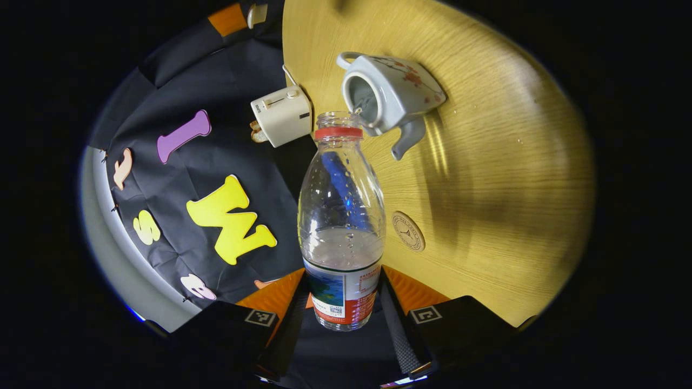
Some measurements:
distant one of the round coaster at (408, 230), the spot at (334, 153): round coaster at (408, 230)
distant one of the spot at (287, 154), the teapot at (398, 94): spot at (287, 154)
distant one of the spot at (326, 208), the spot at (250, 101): spot at (250, 101)
